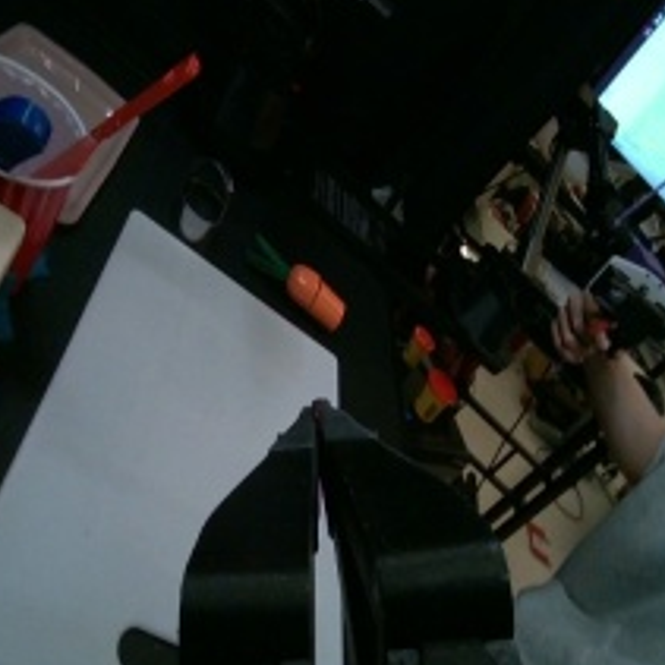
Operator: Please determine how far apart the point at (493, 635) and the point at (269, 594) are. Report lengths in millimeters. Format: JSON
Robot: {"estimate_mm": 33}
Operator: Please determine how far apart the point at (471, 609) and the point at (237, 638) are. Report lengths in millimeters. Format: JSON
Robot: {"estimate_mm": 34}
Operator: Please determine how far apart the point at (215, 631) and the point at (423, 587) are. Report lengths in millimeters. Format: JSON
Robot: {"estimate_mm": 30}
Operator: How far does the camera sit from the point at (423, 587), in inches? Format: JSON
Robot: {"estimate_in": 2.8}
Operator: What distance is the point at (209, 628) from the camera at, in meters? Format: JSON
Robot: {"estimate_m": 0.068}
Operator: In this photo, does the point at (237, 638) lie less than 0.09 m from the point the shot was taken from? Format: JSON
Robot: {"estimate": true}
